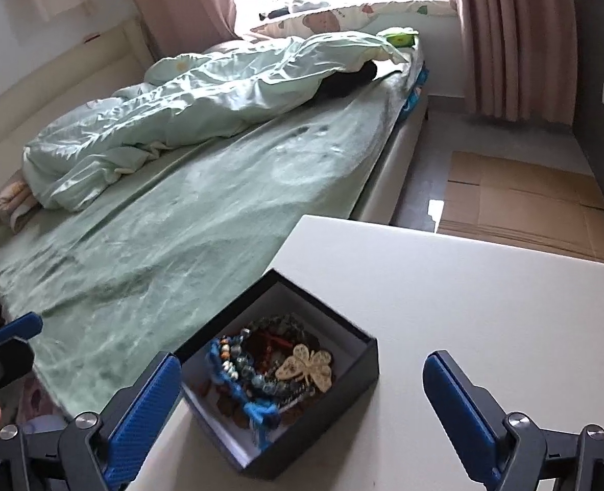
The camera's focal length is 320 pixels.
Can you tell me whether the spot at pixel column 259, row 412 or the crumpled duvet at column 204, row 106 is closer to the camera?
spot at pixel column 259, row 412
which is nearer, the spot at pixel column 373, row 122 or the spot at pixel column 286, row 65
spot at pixel column 373, row 122
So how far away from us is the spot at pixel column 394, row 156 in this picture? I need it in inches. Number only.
31.6
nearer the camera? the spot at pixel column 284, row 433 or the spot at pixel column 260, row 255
spot at pixel column 284, row 433
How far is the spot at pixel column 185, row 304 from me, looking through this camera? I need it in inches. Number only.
12.6
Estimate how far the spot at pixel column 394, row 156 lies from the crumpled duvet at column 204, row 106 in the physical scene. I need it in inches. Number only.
19.7
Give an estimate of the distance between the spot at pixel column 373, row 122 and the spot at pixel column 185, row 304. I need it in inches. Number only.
20.4
